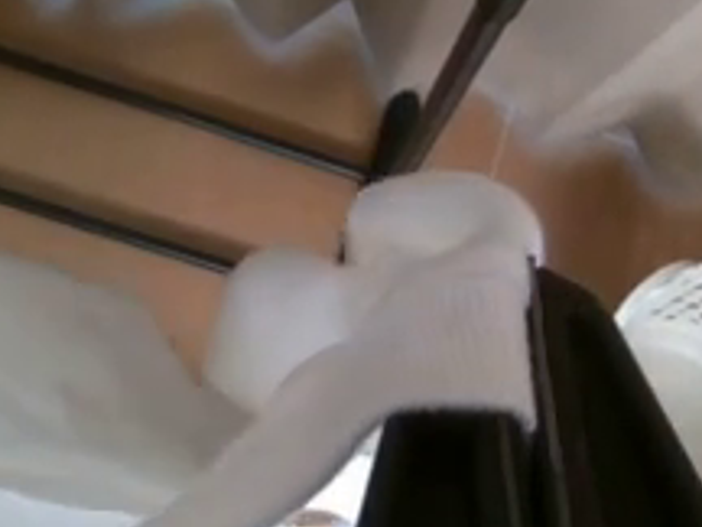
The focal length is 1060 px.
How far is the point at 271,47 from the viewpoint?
4.553 feet

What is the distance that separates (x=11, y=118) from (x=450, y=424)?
4.329ft

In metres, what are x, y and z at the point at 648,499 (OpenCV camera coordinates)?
(0.027, 0.021, 0.093)

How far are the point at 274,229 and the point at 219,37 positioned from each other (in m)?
0.258

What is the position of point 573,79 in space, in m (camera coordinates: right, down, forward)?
(0.254, -0.206, 1.204)

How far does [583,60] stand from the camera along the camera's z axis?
1154mm

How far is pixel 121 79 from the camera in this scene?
135.7cm

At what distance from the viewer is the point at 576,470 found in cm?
8.9

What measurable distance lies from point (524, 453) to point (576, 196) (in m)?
1.337

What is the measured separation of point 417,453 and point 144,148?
128.6 cm

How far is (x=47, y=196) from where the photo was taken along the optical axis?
1321 mm

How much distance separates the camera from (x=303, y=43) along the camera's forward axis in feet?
4.572

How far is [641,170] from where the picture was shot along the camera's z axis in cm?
141.2

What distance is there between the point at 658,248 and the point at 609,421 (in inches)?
53.21

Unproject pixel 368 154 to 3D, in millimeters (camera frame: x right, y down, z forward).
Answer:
(26, -135, 1371)

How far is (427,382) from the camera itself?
0.100 metres

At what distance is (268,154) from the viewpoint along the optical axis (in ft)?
4.461
